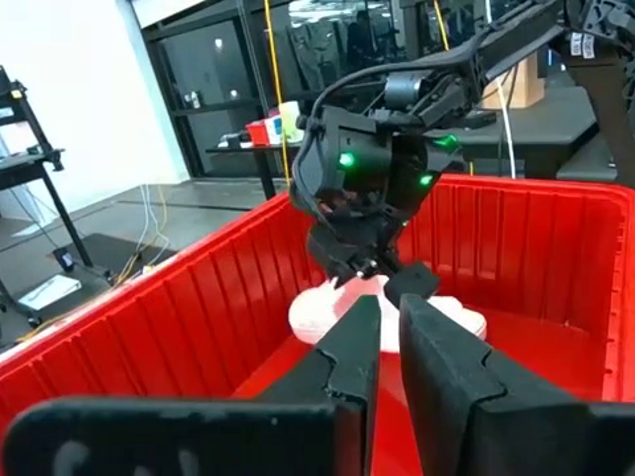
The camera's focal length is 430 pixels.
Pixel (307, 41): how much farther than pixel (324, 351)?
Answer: Approx. 3.96 m
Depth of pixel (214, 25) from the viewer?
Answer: Approx. 4.38 m
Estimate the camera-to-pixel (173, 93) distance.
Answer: Approx. 5.15 m
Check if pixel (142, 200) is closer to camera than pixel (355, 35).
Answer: No
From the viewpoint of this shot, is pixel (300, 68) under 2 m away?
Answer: No
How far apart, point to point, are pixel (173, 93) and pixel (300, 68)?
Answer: Approx. 1.79 m
